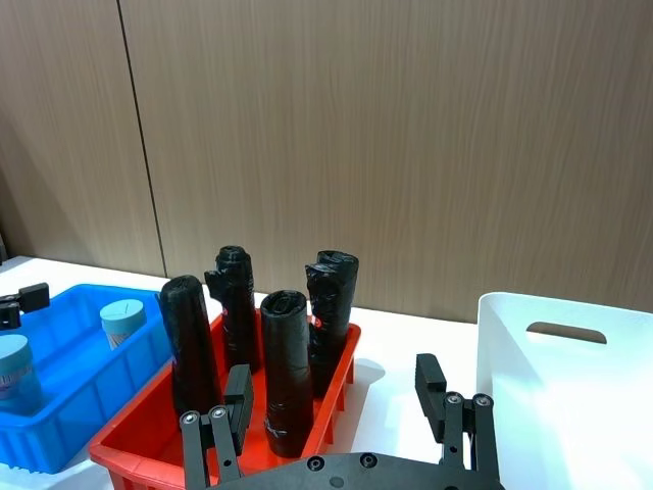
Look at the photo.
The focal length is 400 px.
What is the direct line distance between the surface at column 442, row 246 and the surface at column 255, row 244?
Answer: approximately 30.2 cm
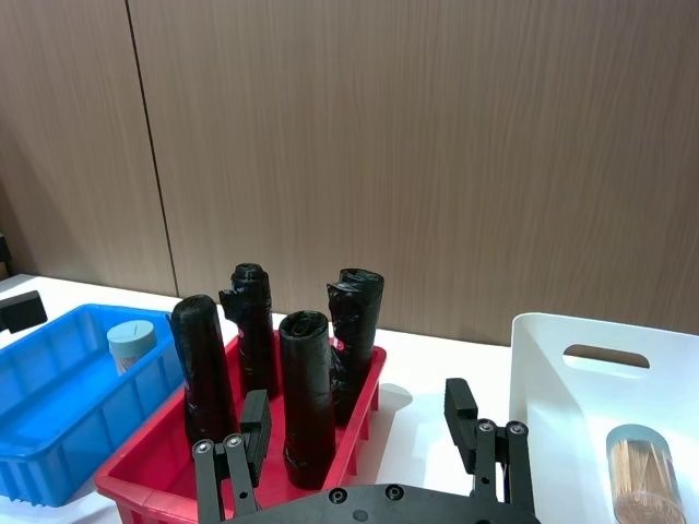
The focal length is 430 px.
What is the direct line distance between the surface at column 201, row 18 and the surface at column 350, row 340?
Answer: approximately 47.4 cm
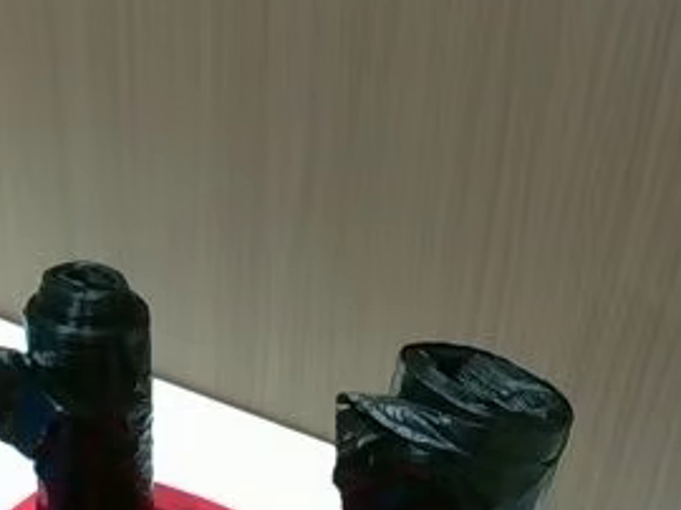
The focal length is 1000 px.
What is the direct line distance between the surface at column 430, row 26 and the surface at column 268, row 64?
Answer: approximately 8.1 cm
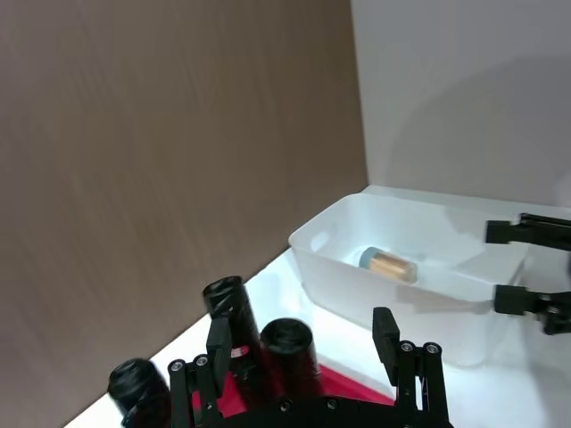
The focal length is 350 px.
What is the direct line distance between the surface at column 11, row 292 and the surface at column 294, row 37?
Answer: approximately 58.9 cm
